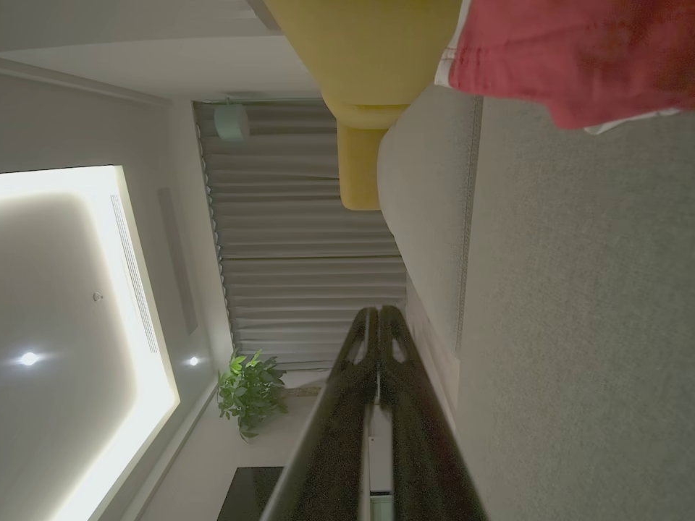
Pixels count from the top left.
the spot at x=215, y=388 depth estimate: 4.067 m
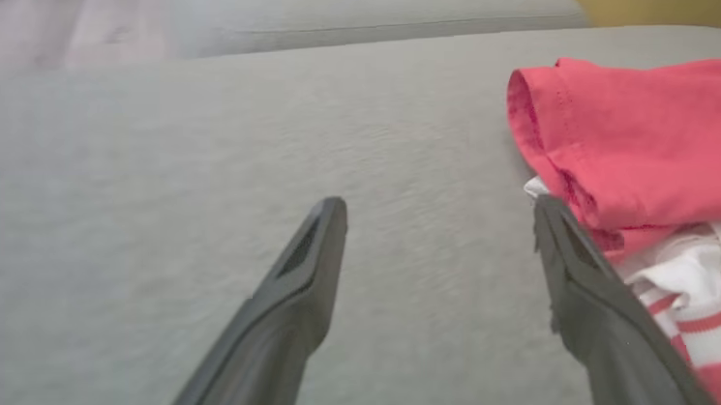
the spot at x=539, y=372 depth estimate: 0.141 m
